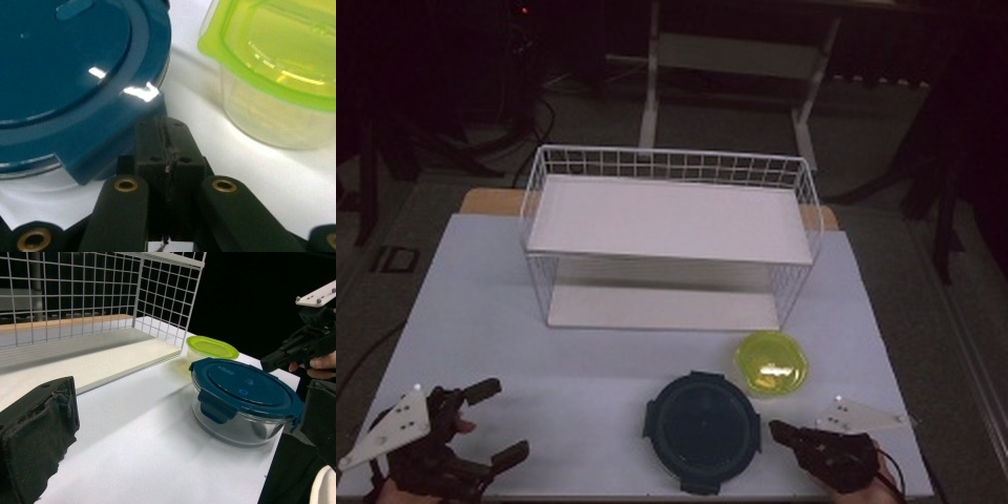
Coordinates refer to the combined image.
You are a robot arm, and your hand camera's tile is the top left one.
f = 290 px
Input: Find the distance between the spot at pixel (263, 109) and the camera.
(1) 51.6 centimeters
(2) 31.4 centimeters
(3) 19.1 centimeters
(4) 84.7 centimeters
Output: 3
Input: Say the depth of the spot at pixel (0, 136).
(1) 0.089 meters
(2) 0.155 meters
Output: 1
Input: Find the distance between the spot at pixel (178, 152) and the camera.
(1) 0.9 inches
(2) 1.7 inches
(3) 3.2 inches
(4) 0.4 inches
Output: 3
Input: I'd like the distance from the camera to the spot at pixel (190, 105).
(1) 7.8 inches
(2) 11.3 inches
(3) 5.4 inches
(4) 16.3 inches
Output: 1
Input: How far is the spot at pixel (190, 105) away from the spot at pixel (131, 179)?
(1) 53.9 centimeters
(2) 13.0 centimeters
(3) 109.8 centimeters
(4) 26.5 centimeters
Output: 2
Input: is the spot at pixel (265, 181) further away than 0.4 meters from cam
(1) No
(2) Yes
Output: 1
